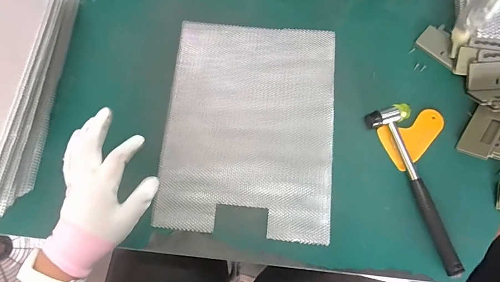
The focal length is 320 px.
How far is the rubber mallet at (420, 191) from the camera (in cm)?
45.0
